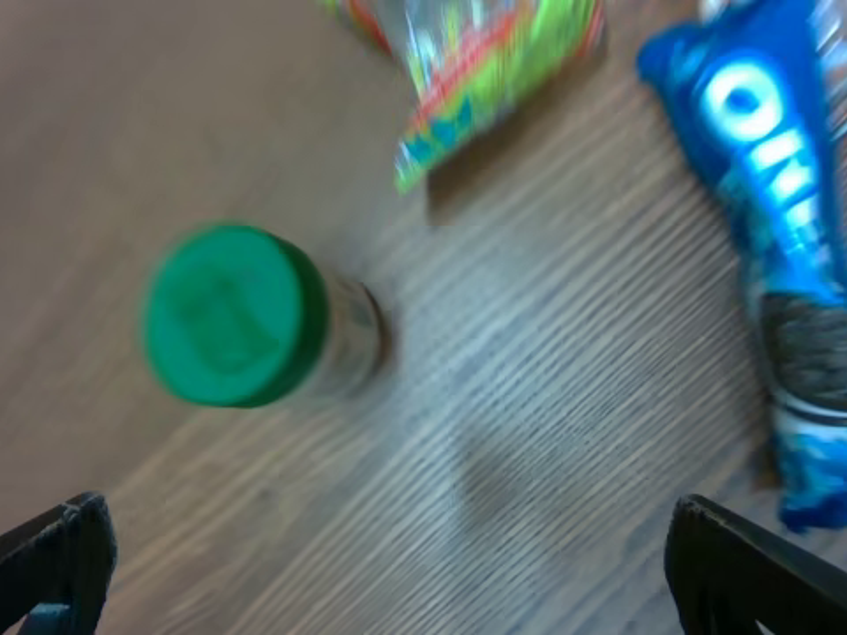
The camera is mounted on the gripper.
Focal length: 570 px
Which way, and how far, should the hand shift sideways to be centered on the blue cookie packet? In centimeters, please.
Answer: right 12.0
Quick one: in the hand's frame, is the snack bag at 480,50 up or down from the tool line, and how far? In centimeters, please.
Answer: up 7.3
Should the end effector go left or right so it's aligned with the snack bag at 480,50?
Answer: right
How much more forward travel do the fingers need to be level with the blue cookie packet? In centimeters, please. Leave out the unit.
Answer: 14.6
Vertical misalignment, gripper frame, to the blue cookie packet: how much and which way? In centimeters, please.
Answer: up 6.7
